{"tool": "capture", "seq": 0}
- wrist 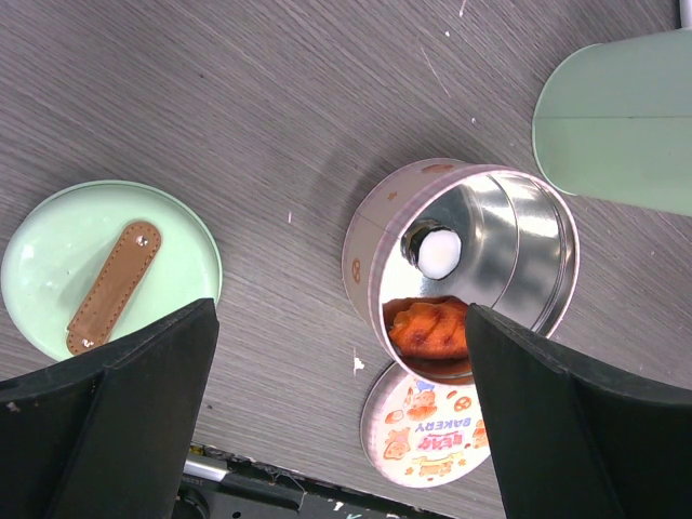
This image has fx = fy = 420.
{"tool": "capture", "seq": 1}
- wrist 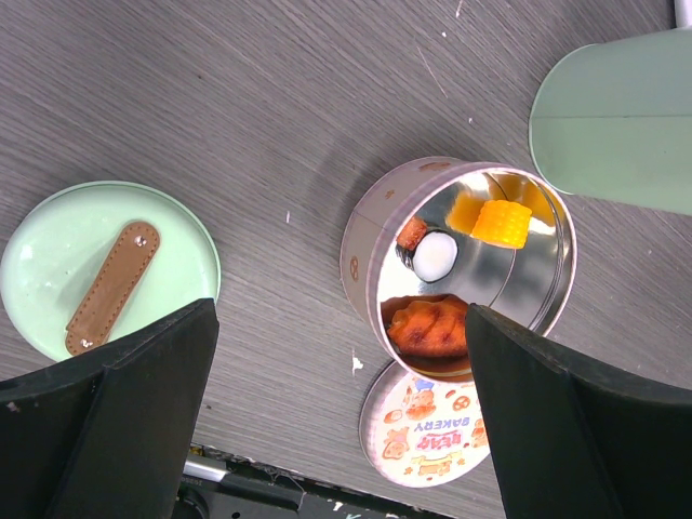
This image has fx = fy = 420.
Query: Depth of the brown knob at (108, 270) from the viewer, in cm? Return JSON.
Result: {"estimate_cm": 21.1}
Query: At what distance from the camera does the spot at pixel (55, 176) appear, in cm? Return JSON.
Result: {"estimate_cm": 22.0}
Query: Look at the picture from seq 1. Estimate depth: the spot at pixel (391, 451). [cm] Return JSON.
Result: {"estimate_cm": 32.8}
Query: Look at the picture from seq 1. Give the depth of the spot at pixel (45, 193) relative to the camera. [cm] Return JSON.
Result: {"estimate_cm": 22.1}
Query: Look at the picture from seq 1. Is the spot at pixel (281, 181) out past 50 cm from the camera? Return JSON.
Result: {"estimate": false}
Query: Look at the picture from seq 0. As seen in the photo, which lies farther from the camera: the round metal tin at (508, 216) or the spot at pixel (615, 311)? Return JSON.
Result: {"estimate": "spot at pixel (615, 311)"}
